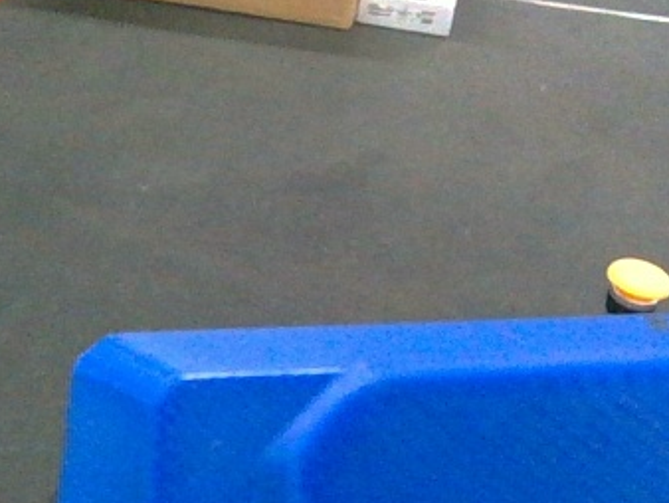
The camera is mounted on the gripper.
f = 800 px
<question>Compare the depth of the surface at (x=297, y=208) and the surface at (x=266, y=341); which is closer to the camera?</question>
<answer>the surface at (x=266, y=341)</answer>
<question>Compare the depth of the surface at (x=192, y=129) and the surface at (x=129, y=48); which is closer to the camera?</question>
<answer>the surface at (x=192, y=129)</answer>
<question>Compare the depth of the surface at (x=351, y=234) and the surface at (x=460, y=171); which is closer to the camera?</question>
<answer>the surface at (x=351, y=234)</answer>
